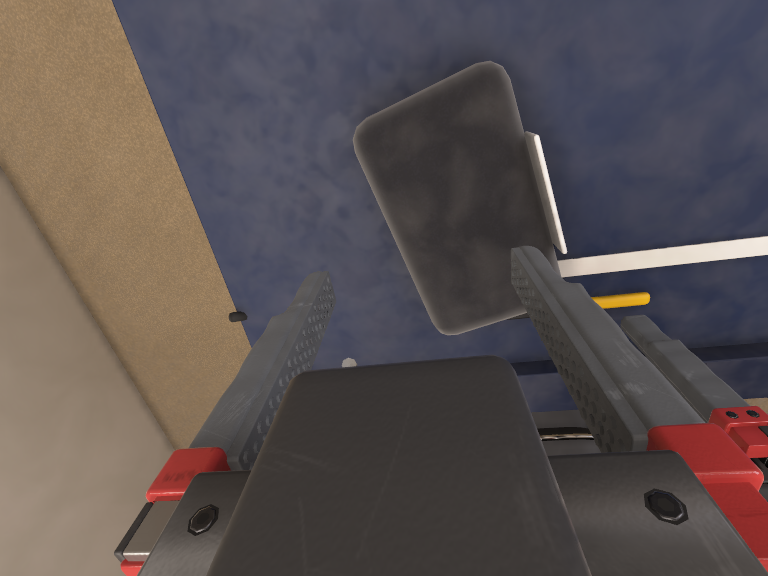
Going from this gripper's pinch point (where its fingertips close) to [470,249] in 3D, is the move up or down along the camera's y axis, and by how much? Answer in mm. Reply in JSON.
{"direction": "up", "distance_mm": 28}

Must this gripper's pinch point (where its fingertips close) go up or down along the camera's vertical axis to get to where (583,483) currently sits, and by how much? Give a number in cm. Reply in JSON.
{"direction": "down", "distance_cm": 3.4}

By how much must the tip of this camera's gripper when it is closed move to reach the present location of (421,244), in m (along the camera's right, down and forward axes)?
(0.017, -0.032, 0.150)

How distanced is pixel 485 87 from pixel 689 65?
181mm

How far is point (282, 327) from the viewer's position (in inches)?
5.05

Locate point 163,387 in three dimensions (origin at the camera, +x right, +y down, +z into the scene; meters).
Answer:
(-0.924, 0.417, 1.538)

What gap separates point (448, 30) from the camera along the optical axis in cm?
29.6

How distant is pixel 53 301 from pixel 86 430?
47.3cm

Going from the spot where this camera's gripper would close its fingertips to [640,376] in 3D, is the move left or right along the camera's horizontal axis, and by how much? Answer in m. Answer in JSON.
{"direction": "right", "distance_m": 0.041}

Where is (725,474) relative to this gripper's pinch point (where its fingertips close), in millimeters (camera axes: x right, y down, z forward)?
(40, 36, -108)

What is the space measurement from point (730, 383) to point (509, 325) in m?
0.248

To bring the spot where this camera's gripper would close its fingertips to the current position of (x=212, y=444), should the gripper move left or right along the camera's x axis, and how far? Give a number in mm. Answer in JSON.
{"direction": "left", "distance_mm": 56}

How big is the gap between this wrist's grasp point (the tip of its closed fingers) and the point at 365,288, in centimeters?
24.6

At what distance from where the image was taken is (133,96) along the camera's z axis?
3.352ft

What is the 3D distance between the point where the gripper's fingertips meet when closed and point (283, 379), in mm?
82

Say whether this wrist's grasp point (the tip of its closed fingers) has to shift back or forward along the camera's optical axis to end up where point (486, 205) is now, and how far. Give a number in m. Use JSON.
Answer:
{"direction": "forward", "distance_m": 0.131}

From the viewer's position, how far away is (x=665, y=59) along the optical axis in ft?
0.966

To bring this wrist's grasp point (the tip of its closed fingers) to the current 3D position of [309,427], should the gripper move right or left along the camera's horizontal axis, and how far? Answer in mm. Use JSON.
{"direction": "left", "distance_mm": 25}

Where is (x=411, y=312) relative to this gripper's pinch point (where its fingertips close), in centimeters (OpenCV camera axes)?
(1.6, 3.4, 25.3)

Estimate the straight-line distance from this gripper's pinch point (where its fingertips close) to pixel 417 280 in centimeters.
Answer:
17.5
